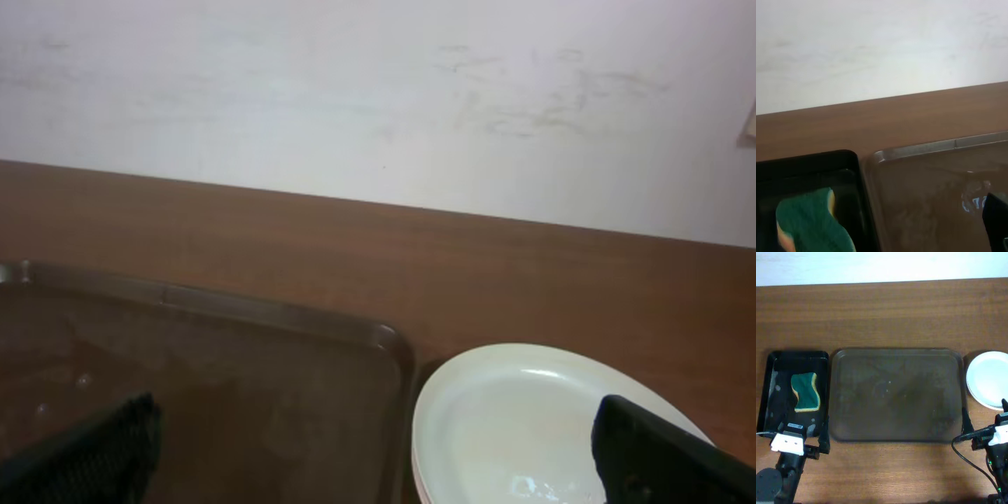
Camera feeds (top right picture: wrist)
> What forward distance along the approach axis separates the fingertips from the sponge at pixel x=806, y=224? Round it.
Estimated 0.11m.
> Whether the sponge at pixel x=806, y=224 is to the gripper's right.
No
